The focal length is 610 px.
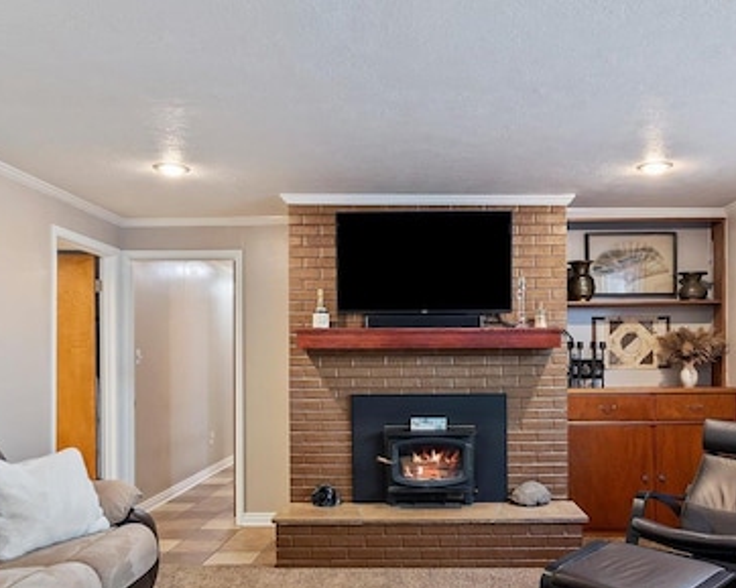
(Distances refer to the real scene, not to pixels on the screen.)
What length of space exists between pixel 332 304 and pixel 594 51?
102 inches

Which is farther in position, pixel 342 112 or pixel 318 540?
pixel 318 540

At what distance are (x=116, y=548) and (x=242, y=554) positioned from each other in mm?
1504

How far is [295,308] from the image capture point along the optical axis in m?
4.40

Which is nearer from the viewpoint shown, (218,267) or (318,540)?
(318,540)

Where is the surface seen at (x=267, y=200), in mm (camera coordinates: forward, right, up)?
(4557, -691, 639)

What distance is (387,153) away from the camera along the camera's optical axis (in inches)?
136

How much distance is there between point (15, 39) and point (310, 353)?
254 cm

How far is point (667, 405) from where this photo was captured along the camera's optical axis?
4.15 m

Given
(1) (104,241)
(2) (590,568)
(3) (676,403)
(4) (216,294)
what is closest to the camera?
(2) (590,568)

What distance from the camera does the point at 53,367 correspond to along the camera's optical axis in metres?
4.19

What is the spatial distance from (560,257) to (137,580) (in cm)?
324

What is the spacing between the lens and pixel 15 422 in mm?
3795

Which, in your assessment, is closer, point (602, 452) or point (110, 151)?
point (110, 151)

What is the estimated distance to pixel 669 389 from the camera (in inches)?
168

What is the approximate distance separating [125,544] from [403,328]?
2.13 meters

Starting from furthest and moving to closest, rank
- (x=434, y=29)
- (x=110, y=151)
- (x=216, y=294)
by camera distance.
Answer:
1. (x=216, y=294)
2. (x=110, y=151)
3. (x=434, y=29)

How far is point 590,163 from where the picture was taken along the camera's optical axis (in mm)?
3519

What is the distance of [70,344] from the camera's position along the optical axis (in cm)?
520

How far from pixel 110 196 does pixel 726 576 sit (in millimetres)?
4289

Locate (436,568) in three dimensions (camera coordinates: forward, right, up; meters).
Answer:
(3.69, 0.43, -1.73)

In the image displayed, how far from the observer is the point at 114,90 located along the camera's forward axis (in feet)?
8.83

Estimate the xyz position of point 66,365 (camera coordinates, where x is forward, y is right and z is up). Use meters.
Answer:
(5.20, -2.41, -0.61)
